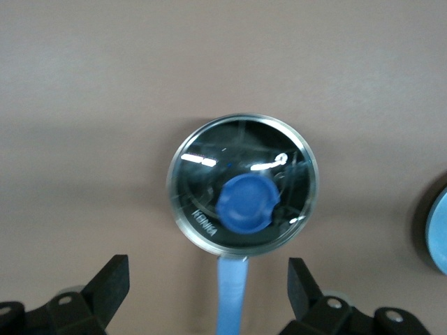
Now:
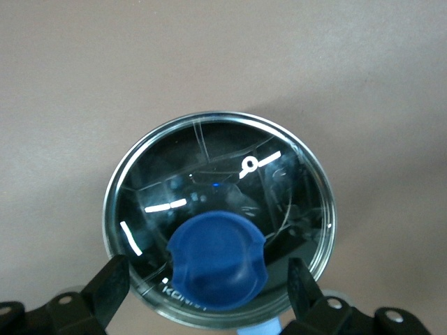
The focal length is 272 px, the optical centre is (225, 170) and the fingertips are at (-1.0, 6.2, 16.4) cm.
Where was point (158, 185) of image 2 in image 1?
[214, 147]
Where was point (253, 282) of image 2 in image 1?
[261, 222]
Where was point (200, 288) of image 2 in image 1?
[230, 214]
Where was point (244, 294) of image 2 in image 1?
[253, 227]
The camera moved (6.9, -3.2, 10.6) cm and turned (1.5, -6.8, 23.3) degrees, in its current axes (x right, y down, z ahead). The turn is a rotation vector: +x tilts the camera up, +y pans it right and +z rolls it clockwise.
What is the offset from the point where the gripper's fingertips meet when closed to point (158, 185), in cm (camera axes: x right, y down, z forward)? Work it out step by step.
In image 1: (214, 147)
Lens distortion: small
Without the rotation = (214, 147) rotated by (-1.5, 6.8, -23.3) degrees = (239, 154)
Parallax in x = 239 - 158 = 81 px
Pixels from centre = 239 - 225 = 14 px
Depth = (focal length * move right - pixels from centre * move ahead) / parallax = (272 * 6.9 - 14 * 10.6) / 81 = (1876.8 - 148.4) / 81 = 1728.4 / 81 = 21.3 cm
Right of the camera = (x - centre x) * depth / focal length = (158 - 225) * 21.3 / 272 = -5.2 cm
Down from the camera = (y - centre y) * depth / focal length = (185 - 170) * 21.3 / 272 = 1.2 cm
Offset = (right, down, depth) - fingertips = (-5.2, 1.2, 21.3) - (-1.0, 6.2, 16.4) = (-4.2, -5.0, 4.9) cm
Between the fingers? no
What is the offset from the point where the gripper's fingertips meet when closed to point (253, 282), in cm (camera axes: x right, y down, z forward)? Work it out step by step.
In image 1: (261, 222)
Lens distortion: small
Without the rotation = (261, 222) rotated by (-1.5, 6.8, -23.3) degrees = (314, 205)
Parallax in y = 205 - 282 = -77 px
Pixels from centre = 205 - 170 = 35 px
Depth = (focal length * move down - pixels from centre * move ahead) / parallax = (272 * (-3.2) - 35 * 10.6) / (-77) = (-870.4 - 371) / (-77) = -1241.4 / (-77) = 16.1 cm
Right of the camera = (x - centre x) * depth / focal length = (253 - 225) * 16.1 / 272 = 1.7 cm
Down from the camera = (y - centre y) * depth / focal length = (282 - 170) * 16.1 / 272 = 6.6 cm
Offset = (right, down, depth) - fingertips = (1.7, 6.6, 16.1) - (-1.0, 6.2, 16.4) = (2.7, 0.4, -0.3) cm
Between the fingers? maybe
